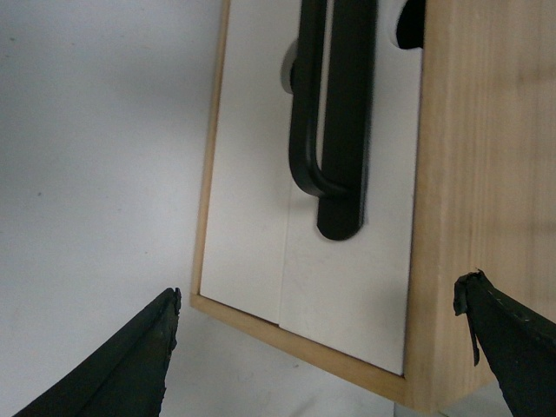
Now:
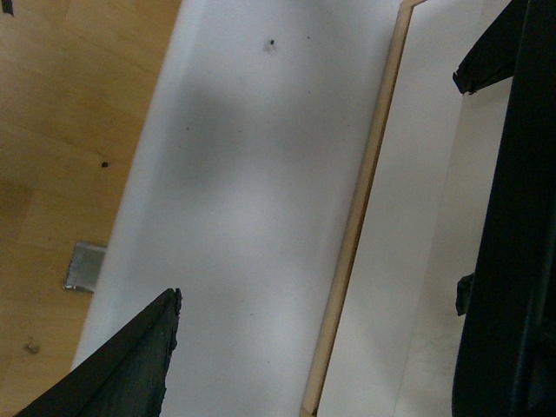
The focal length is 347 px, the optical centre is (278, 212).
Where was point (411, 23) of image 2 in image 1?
out of view
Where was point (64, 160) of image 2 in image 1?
out of view
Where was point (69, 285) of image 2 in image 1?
out of view
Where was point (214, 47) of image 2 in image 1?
out of view
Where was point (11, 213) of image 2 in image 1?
out of view
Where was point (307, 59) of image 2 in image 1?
out of view
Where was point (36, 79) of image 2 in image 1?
out of view
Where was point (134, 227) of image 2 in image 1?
out of view
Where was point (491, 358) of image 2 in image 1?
on the gripper
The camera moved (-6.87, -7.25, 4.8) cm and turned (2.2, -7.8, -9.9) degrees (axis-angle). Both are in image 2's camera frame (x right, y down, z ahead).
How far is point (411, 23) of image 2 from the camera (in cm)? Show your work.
Match in image 1: out of view, so can't triangulate
Depth: about 27.7 cm
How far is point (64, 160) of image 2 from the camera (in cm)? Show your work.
Match in image 1: out of view, so can't triangulate
Depth: about 80.3 cm
